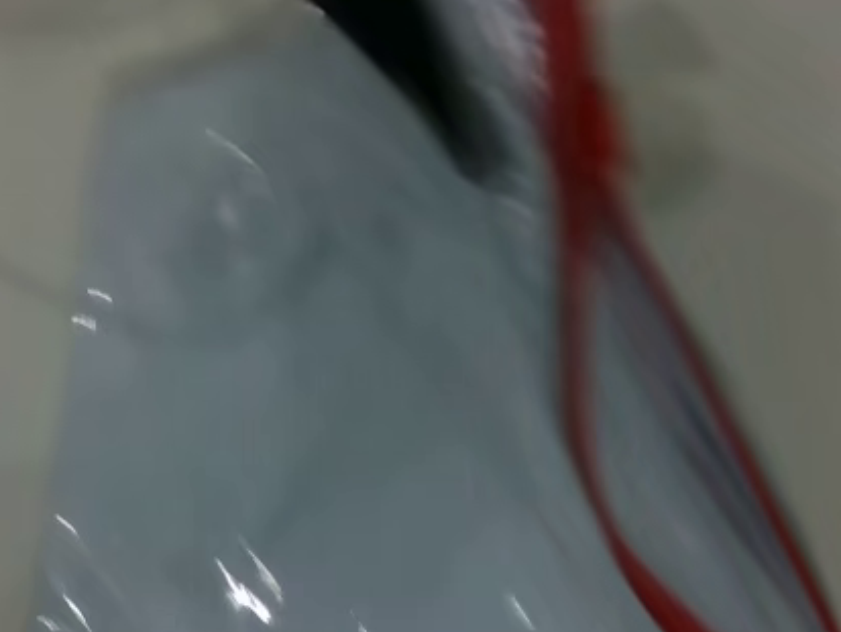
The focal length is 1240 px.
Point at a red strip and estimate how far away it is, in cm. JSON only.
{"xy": [583, 145], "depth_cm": 32.3}
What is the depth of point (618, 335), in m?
0.31
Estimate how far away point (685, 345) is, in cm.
30.2
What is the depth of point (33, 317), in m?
0.35
